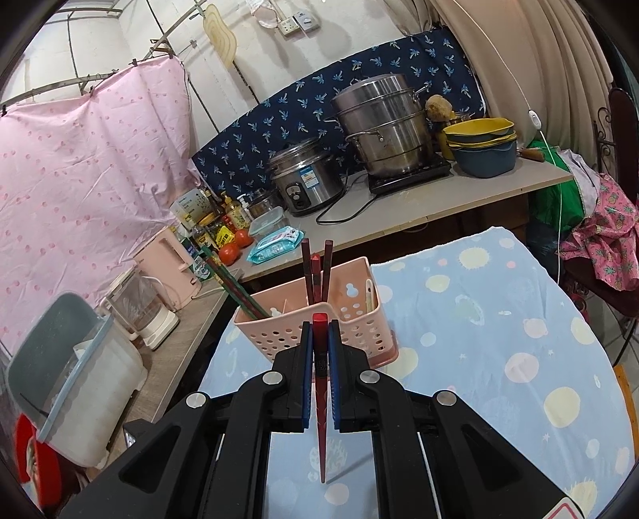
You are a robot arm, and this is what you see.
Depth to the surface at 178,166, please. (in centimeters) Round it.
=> 104 centimetres.
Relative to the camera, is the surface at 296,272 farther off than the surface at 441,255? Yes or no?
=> Yes.
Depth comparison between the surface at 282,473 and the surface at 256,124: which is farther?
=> The surface at 256,124.
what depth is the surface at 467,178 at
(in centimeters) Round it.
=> 62 centimetres.
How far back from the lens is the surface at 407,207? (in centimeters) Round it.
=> 64 centimetres.
